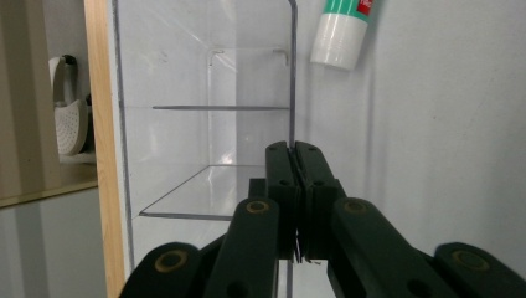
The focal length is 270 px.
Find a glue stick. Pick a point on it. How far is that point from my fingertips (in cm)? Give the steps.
Where the fingertips would meet: at (286, 166), depth ≈ 11.4 cm
Glue stick: at (344, 31), depth ≈ 14.0 cm
Forward = object depth - fingertip depth = 14.0 - 11.4 = 2.6 cm
Right of the fingertips ≈ 3.2 cm
Down from the fingertips ≈ -6.9 cm
Total distance = √(forward² + right² + down²) = √(2.6² + 3.2² + (-6.9)²) = 8.0 cm
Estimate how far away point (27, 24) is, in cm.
108.0
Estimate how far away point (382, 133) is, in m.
0.157
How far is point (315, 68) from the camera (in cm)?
17.4
